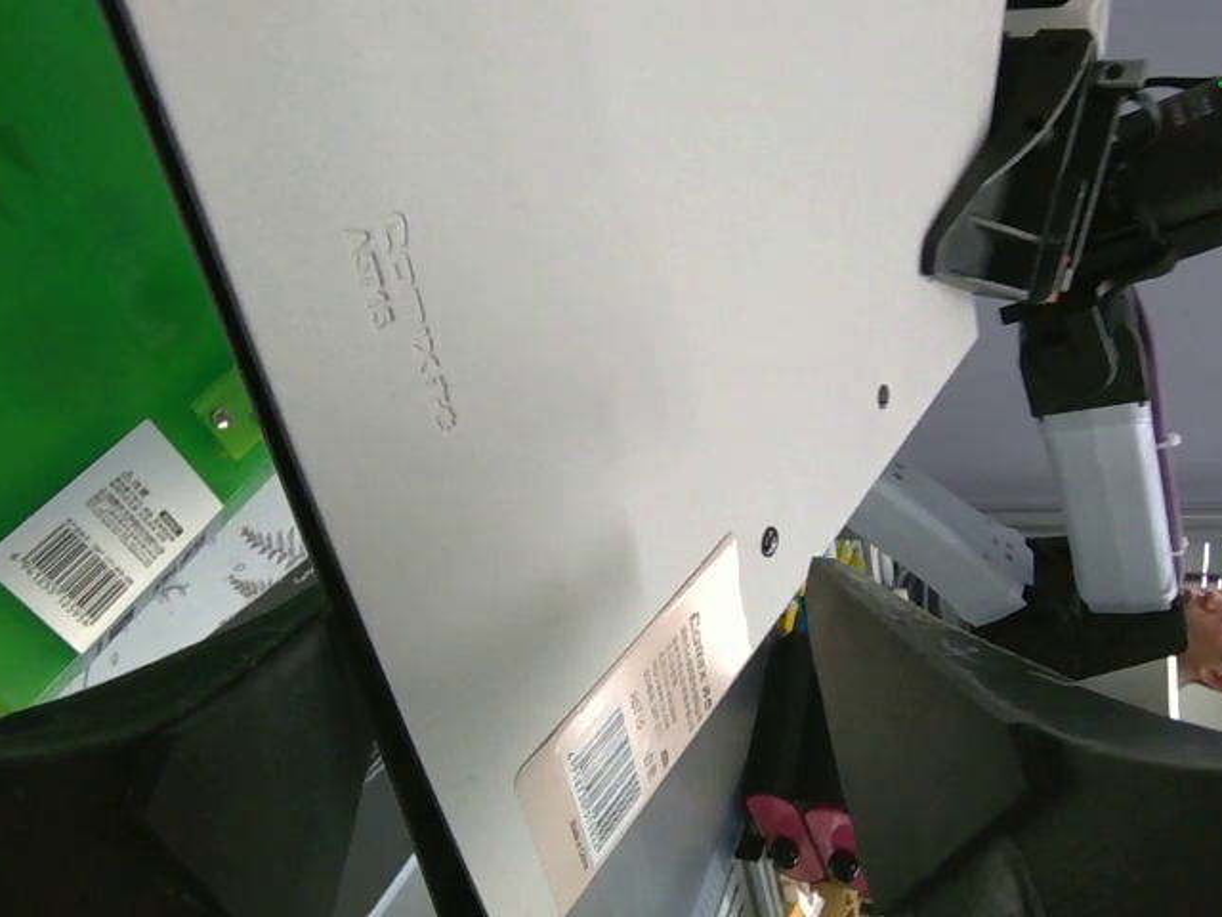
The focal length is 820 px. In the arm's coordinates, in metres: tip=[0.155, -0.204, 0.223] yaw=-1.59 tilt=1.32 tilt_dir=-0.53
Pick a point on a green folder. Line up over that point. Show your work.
Green folder: pixel (10, 323)
Spot straight below the gripper: (585, 570)
Offset right in the picture ≈ 0.000 m
Offset up in the picture ≈ 0.077 m
Picture right, in the arm's axes = (cos(yaw), sin(yaw)) = (cos(-1.59), sin(-1.59)) = (-0.019, -1.000)
Picture up, in the arm's axes = (-sin(yaw), cos(yaw)) = (1.000, -0.019)
Move = offset right × picture right + offset up × picture up = 0.000 × (-0.019, -1.000) + 0.077 × (1.000, -0.019) = (0.077, -0.001) m
New position = tip + move = (0.155, -0.204) + (0.077, -0.001) = (0.232, -0.205) m
Length of the move = √(0.077² + (-0.001)²) = 0.077 m
Already lined up (within 0.02 m)? 0.077 ≥ 0.02, so no
